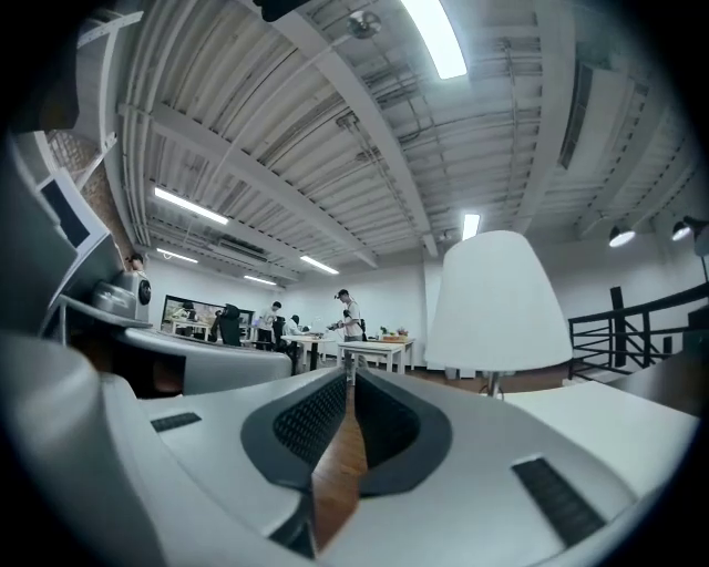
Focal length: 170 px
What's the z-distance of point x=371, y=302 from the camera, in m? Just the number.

4.33

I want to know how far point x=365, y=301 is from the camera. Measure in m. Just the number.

4.43

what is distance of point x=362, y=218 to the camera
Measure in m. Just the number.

2.99

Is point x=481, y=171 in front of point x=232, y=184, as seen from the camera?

yes

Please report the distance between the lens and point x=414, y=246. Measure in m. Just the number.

3.90

